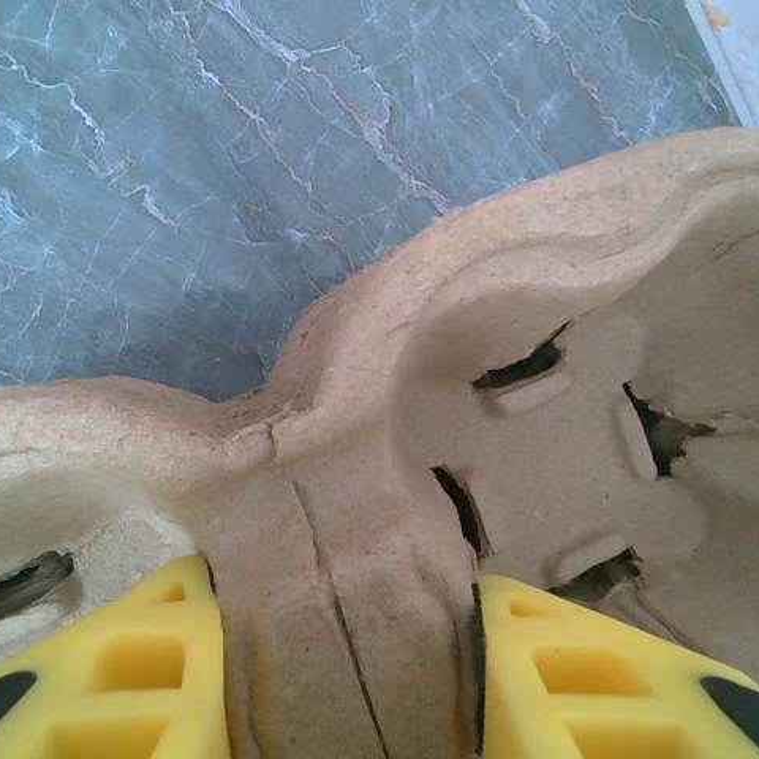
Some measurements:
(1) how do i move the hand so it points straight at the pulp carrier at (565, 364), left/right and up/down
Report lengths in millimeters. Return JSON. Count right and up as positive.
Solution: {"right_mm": 39, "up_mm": 21}
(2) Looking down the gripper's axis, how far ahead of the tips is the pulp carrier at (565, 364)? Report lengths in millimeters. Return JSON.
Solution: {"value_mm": 42}
